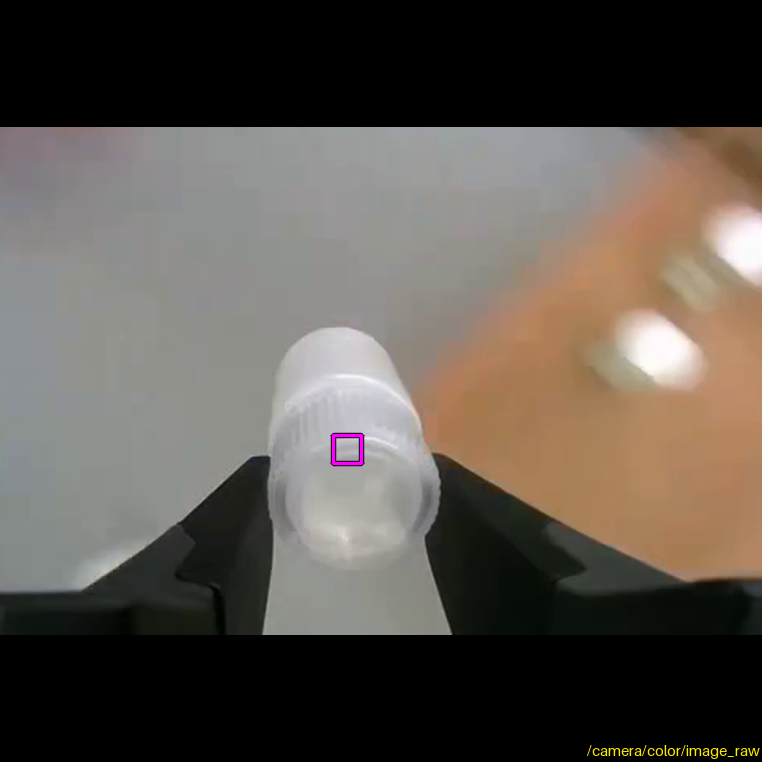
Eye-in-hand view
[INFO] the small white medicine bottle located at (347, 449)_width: 32mm
